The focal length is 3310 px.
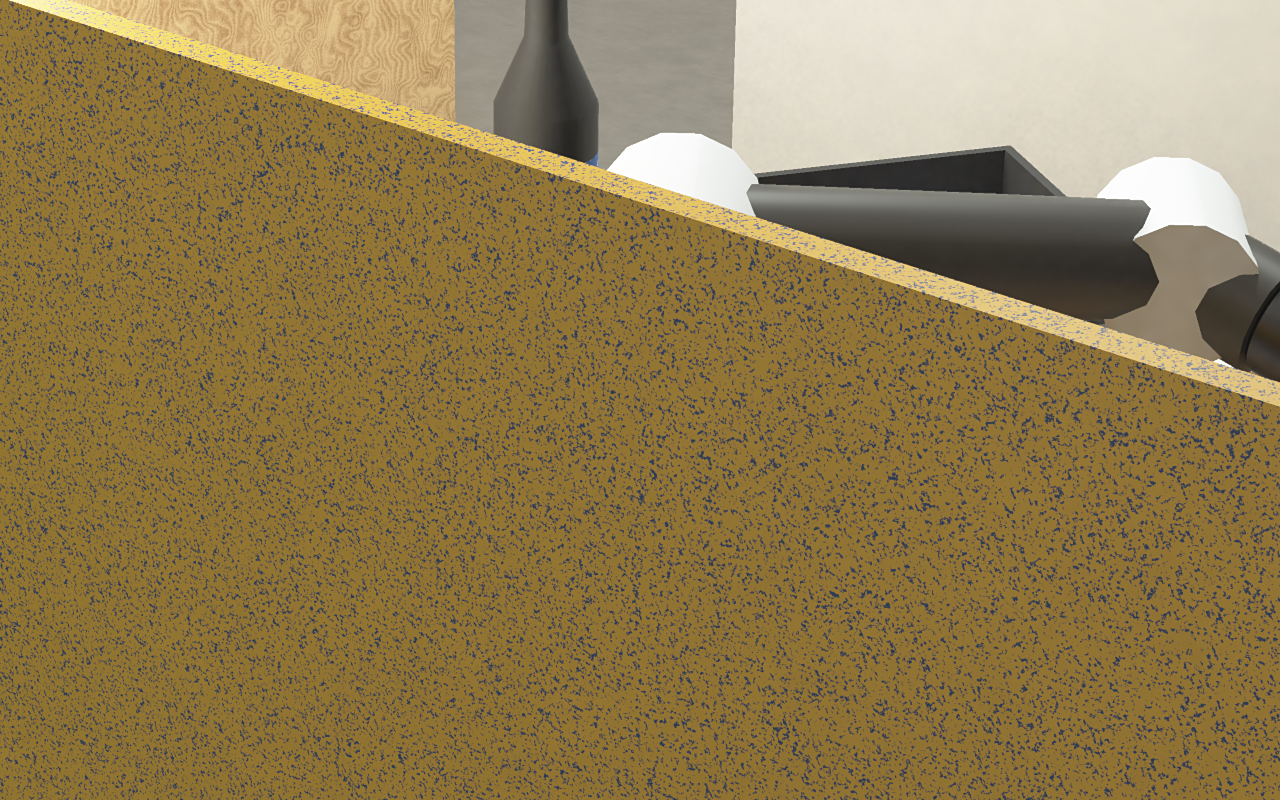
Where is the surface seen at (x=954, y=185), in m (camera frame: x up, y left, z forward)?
(0.153, -0.224, 2.356)

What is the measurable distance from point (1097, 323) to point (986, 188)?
0.558 feet

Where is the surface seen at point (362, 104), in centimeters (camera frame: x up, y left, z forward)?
(14.6, 13.7, 163.3)

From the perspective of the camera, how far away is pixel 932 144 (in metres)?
2.73

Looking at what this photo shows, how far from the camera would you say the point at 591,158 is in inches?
93.70

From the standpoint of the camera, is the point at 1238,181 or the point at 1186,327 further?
the point at 1238,181

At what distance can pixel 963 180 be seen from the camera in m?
2.36

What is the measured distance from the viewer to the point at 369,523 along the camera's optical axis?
1726 millimetres

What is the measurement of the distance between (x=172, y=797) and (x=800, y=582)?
526mm

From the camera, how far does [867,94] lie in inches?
108.24

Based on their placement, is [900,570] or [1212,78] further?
[1212,78]

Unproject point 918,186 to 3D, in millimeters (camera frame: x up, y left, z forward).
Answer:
(151, -198, 2347)

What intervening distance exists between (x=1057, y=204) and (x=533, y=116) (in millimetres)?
582

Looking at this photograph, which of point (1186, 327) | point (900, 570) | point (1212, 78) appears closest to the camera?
point (900, 570)

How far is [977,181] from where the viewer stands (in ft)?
7.75

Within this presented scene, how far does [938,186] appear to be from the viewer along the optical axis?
2352 mm

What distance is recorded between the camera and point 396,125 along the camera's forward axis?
1.61 metres

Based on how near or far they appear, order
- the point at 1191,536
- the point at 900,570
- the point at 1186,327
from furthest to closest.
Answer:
the point at 1186,327, the point at 900,570, the point at 1191,536

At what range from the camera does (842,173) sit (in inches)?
91.48

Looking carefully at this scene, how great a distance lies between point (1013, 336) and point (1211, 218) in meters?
0.49

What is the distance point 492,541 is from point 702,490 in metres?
0.15

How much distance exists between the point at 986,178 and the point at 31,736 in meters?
0.80
